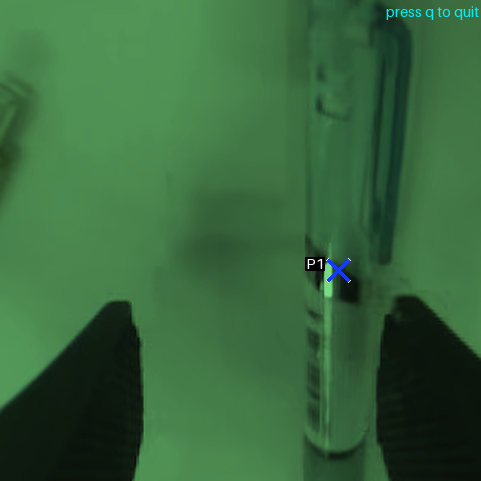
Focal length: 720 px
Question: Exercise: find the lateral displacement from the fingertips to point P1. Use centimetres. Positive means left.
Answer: -1.4

